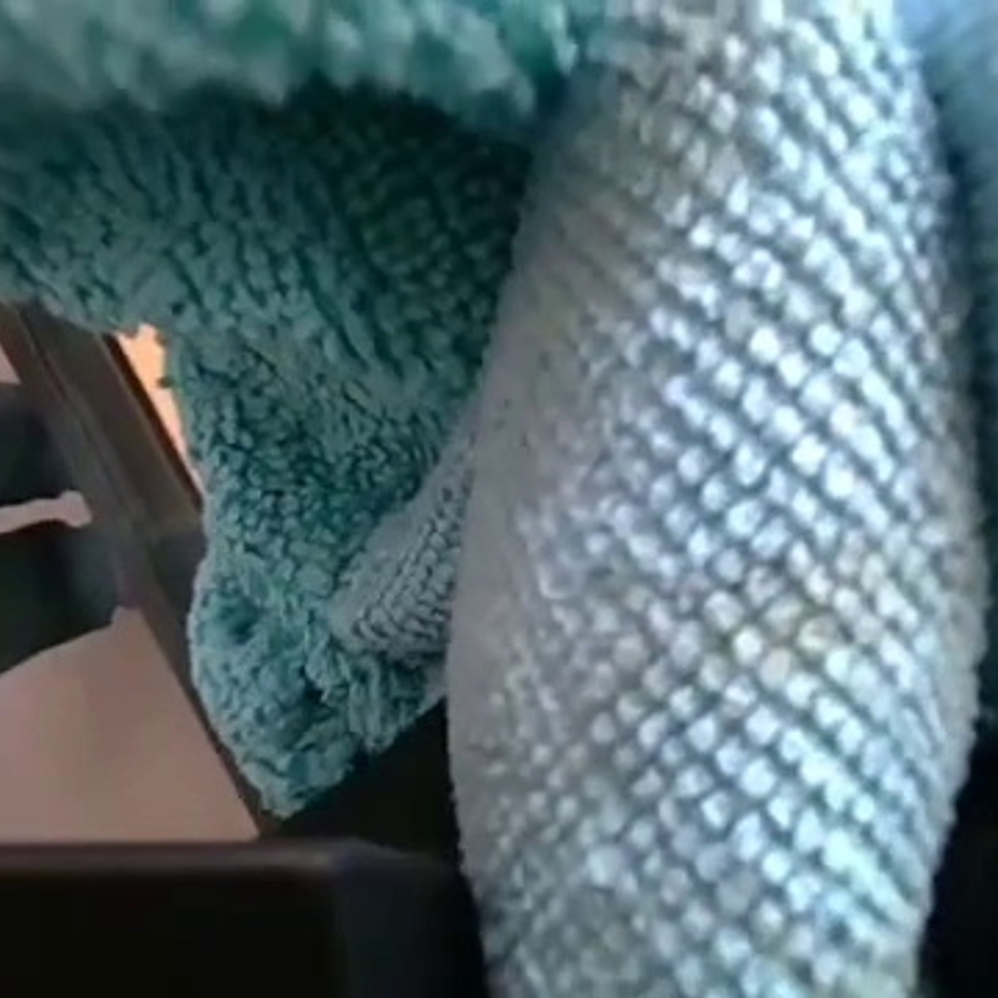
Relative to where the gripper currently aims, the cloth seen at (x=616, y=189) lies 0.3 in to the left and 2.1 in up.
